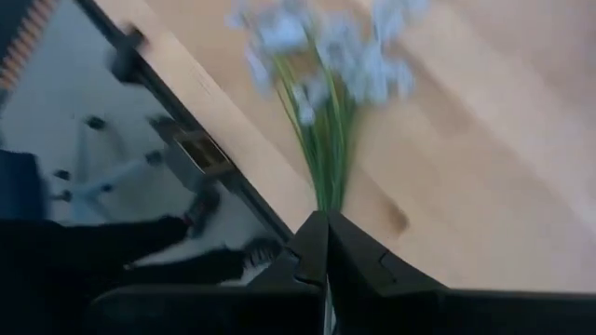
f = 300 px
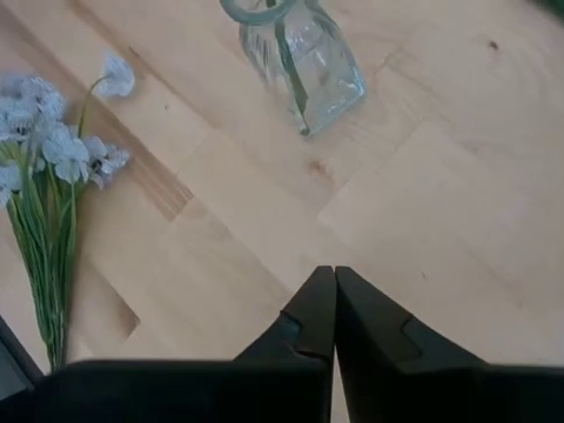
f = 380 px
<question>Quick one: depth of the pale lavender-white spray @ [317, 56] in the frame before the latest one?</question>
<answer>Approx. 24.5 centimeters.</answer>
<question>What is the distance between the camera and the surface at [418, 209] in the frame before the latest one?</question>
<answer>Approx. 25.7 centimeters.</answer>
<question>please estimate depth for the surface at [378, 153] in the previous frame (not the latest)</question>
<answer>Approx. 26.2 centimeters.</answer>
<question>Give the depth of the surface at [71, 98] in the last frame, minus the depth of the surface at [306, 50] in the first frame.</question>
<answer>6.7 centimeters.</answer>
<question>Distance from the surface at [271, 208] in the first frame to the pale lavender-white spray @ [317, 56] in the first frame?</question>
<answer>Approx. 15.0 centimeters.</answer>
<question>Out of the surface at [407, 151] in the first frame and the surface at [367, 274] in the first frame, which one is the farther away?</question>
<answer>The surface at [407, 151] in the first frame.</answer>
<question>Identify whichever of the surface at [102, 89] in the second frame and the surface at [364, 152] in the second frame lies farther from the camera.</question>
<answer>The surface at [102, 89] in the second frame.</answer>
